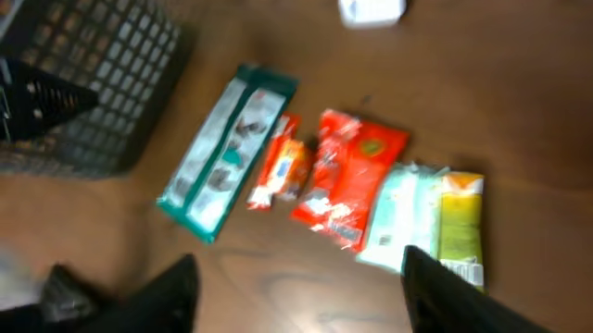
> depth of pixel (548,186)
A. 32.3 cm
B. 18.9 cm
A. 32.3 cm
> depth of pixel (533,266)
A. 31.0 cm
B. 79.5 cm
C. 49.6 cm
A. 31.0 cm
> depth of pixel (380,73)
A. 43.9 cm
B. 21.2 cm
A. 43.9 cm
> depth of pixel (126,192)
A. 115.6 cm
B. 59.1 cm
B. 59.1 cm
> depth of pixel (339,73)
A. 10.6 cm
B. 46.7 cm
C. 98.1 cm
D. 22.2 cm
B. 46.7 cm
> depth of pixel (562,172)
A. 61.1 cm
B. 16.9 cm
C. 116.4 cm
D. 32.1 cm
D. 32.1 cm
